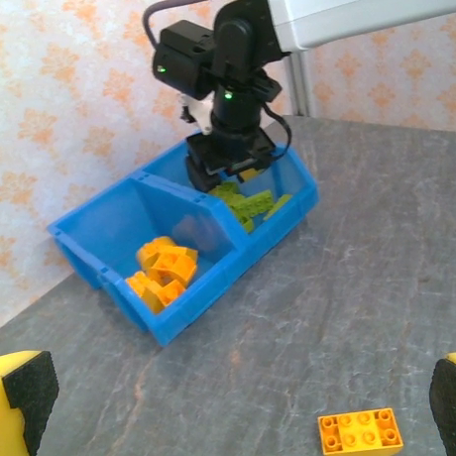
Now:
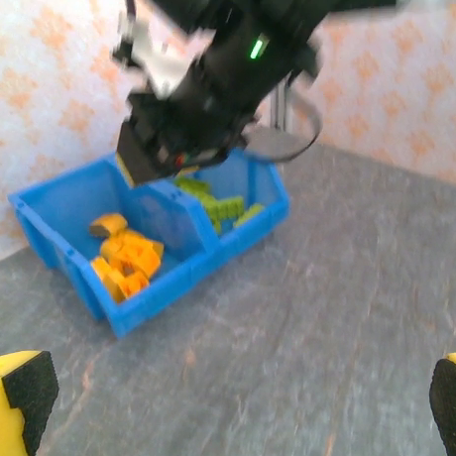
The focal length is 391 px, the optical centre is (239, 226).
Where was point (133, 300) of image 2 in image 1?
[171, 308]
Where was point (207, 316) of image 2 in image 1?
[248, 314]
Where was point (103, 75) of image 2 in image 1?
[116, 97]
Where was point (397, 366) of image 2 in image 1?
[454, 340]
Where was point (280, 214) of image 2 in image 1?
[309, 200]
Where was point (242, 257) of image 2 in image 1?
[277, 250]
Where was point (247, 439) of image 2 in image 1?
[300, 434]
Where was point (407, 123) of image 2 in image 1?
[436, 81]
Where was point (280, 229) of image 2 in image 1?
[313, 215]
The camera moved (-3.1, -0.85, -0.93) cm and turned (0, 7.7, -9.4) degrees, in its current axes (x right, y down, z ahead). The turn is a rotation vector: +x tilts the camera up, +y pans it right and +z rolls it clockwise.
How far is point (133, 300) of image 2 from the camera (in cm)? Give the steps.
Match in image 1: (171, 308)
Lens distortion: small
Without the rotation = (171, 308) rotated by (0, -7.7, 9.4) degrees = (102, 294)
Parallax in x = 102 − 133 = -31 px
Pixels from centre = 102 − 239 = -137 px
Depth = (focal length × move right − pixels from centre × move ahead) ÷ parallax = (391 × (-3.1) − (-137) × (-0.93)) ÷ (-31) = (-1212.1 − 127.41) ÷ (-31) = -1339.51 ÷ (-31) = 43.2 cm
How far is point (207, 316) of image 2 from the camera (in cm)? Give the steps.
Match in image 1: (248, 314)
Lens distortion: small
Without the rotation = (248, 314) rotated by (0, -7.7, 9.4) degrees = (181, 311)
Parallax in x = 181 − 207 = -26 px
Pixels from centre = 181 − 239 = -58 px
Depth = (focal length × move right − pixels from centre × move ahead) ÷ parallax = (391 × (-3.1) − (-58) × (-0.93)) ÷ (-26) = (-1212.1 − 53.94) ÷ (-26) = -1266.04 ÷ (-26) = 48.7 cm
